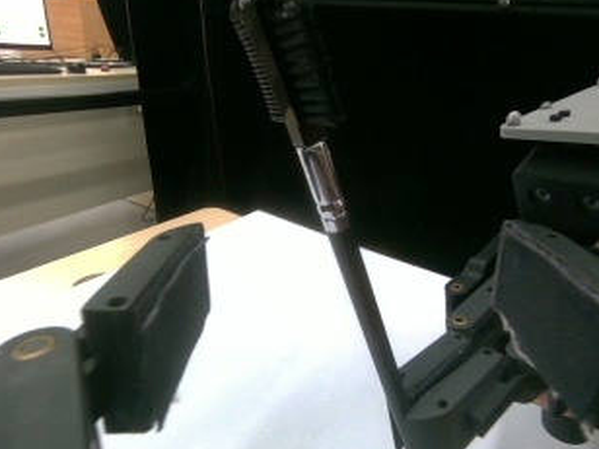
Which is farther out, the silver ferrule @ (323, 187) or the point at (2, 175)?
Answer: The point at (2, 175) is more distant.
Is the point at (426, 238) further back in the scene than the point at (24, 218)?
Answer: No.
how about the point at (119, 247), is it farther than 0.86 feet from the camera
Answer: Yes.
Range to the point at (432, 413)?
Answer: It's about 0.4 feet away.
